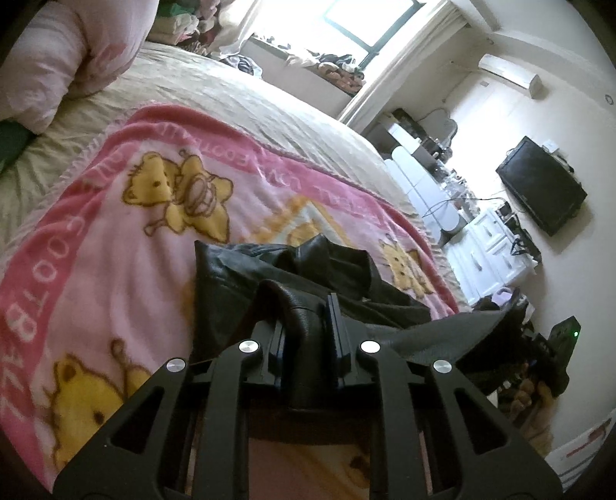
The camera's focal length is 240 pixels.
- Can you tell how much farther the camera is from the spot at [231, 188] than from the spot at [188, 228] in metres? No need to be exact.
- 0.1 metres.
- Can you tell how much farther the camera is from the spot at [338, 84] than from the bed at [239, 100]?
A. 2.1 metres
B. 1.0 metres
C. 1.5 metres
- C. 1.5 metres
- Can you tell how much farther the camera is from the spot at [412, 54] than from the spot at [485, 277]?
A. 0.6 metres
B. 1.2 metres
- A. 0.6 metres
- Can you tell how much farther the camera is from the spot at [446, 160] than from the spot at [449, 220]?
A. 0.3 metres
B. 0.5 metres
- B. 0.5 metres
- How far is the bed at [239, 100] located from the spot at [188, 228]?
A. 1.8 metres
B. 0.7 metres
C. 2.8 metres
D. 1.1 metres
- B. 0.7 metres
